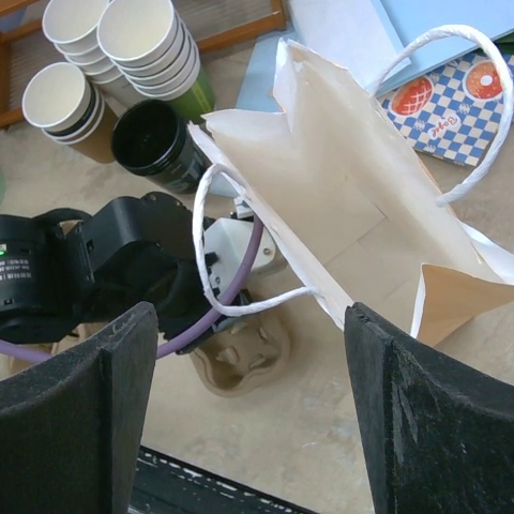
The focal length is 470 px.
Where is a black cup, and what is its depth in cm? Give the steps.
Location: (168, 161)
Opposite edges: (145, 177), (176, 115)
Size in the image = √((176 - 145)² + (177 - 115)²) = 69 px
Actual size ≈ 8.2 cm
Distance from the camera = focal length · actual size / size in the image = 470 · 8.2 / 69 = 55.9 cm
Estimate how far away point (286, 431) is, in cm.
50.5
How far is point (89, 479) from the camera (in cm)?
8.9
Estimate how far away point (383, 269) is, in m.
0.511
